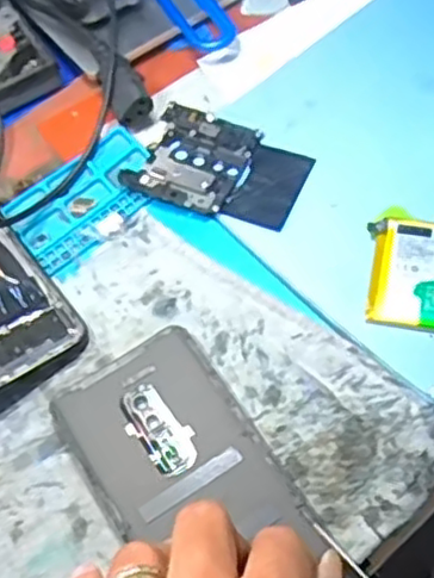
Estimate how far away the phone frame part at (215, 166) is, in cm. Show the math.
Edge pixels: (120, 171), (282, 227)
Real size: about 9.2 cm
Apparent size = sqrt((282 - 120)^2 + (227 - 171)^2) = 171 px
Focal length: about 770 px
Depth = focal length * real size / apparent size = 770 * 9.2 / 171 = 41.4 cm
